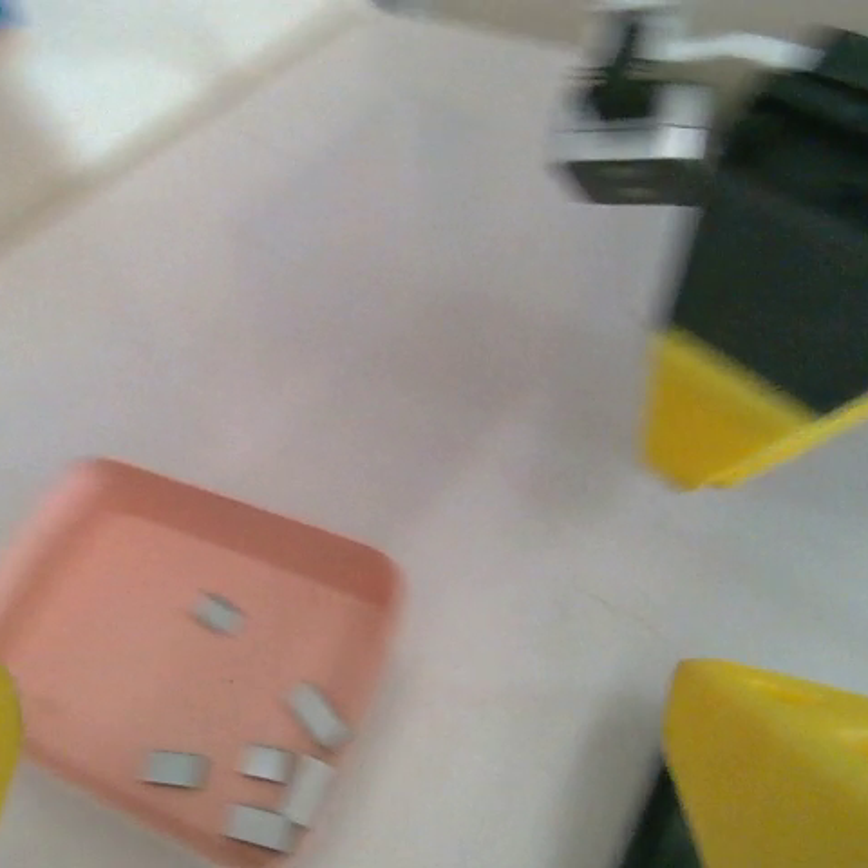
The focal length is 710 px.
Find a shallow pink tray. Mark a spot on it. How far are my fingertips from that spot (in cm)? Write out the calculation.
Where the fingertips would meet: at (340, 697), depth ≈ 9.4 cm
Shallow pink tray: at (84, 606), depth ≈ 35.1 cm
Ahead = object depth - fingertip depth = 35.1 - 9.4 = 25.7 cm
Right of the fingertips ≈ -12.3 cm
Down from the fingertips ≈ 5.1 cm
Total distance = √(ahead² + right² + down²) = √(25.7² + (-12.3)² + 5.1²) = 28.9 cm
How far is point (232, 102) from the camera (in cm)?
64.1
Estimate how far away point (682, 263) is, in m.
0.15
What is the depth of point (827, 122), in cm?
13.9
